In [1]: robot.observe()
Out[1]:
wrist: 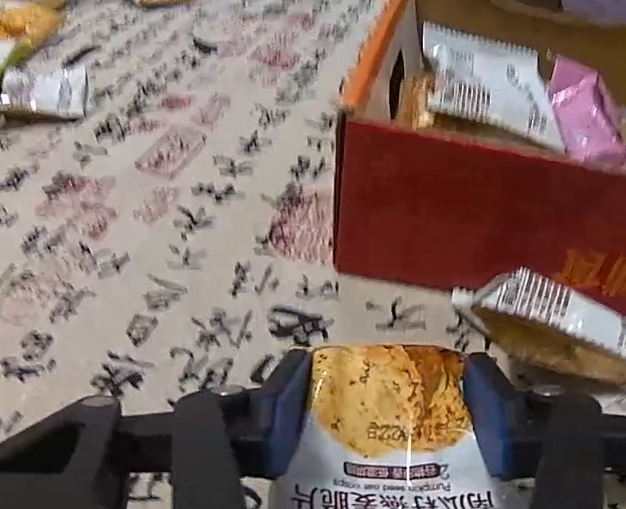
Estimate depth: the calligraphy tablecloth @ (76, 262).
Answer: about 9.2 in
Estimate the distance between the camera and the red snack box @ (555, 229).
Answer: about 7.9 in
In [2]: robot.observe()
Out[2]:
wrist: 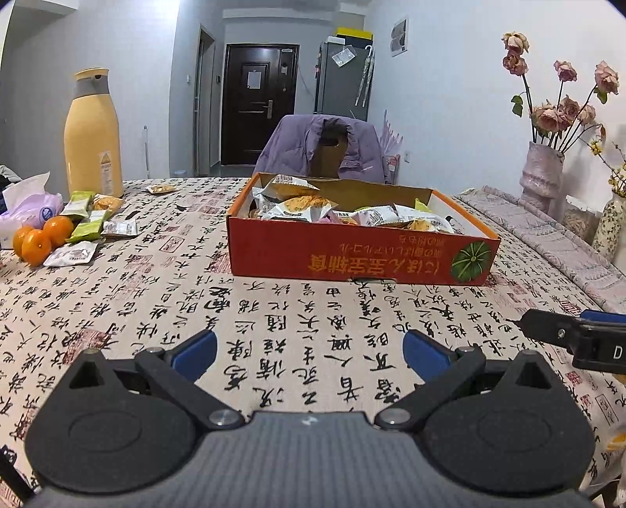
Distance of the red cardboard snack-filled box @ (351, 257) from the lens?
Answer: about 12.2 in
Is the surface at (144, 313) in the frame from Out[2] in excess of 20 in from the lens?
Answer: nope
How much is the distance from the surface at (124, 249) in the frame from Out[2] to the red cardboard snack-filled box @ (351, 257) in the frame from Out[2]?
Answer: about 12.0 in
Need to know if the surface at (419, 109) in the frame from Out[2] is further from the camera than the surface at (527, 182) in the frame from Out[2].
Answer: yep
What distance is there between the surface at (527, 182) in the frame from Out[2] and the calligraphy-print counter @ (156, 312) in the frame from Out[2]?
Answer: about 36.7 in
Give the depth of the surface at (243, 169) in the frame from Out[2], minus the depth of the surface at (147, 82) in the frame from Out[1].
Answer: 148.3 in
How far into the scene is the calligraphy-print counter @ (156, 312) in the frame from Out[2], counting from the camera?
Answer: about 9.7 in
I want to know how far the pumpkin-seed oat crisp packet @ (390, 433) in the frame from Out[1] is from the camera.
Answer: about 4.8 in
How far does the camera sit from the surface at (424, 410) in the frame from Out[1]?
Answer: about 5.0 in
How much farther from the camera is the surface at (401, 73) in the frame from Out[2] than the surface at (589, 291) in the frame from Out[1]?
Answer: 65.4 in
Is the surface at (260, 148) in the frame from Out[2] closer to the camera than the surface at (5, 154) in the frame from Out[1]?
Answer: nope
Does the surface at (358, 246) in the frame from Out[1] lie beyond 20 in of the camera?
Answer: nope
